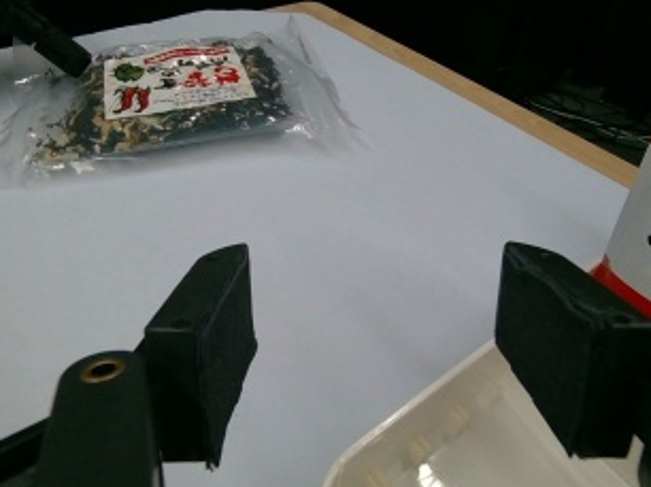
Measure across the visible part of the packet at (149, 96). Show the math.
Actual size ≈ 28.9 cm
Endpoints: (5, 121), (322, 68)
Size in pixels = √((322 - 5)² + (121 - 68)²) = 321 px
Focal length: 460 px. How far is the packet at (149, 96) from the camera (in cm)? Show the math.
Depth = focal length · actual size / size in pixels = 460 · 28.9 / 321 = 41.4 cm
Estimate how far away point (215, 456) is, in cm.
7.3
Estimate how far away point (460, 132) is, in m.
0.421
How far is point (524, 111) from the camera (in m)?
0.491
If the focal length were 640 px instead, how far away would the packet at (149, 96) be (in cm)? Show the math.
Depth = focal length · actual size / size in pixels = 640 · 28.9 / 321 = 57.6 cm
